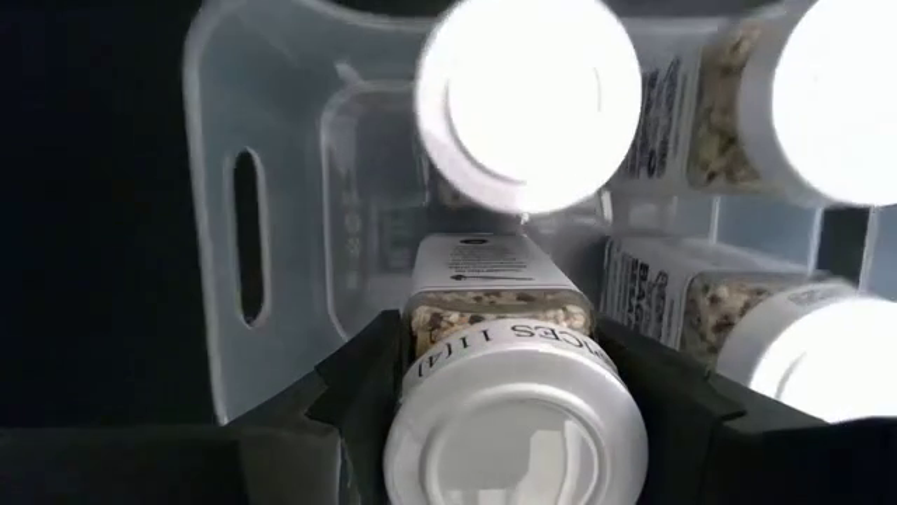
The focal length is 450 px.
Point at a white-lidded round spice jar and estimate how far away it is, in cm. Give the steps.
Position in the image: (487, 278)
Endpoints: (410, 297), (565, 276)
Size in the image = sqrt((565 - 410)^2 + (297 - 276)^2) = 156 px
Real size: about 3.7 cm
Distance = focal length * real size / size in the image = 450 * 3.7 / 156 = 10.7 cm
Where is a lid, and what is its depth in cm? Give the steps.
Position in the image: (527, 93)
Endpoints: (415, 106), (639, 106)
Size in the image = 639 - 415 = 224 px
Real size: about 4.4 cm
Distance = focal length * real size / size in the image = 450 * 4.4 / 224 = 8.8 cm
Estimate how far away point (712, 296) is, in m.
0.119
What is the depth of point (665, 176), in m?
0.134
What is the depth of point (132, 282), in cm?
21.3
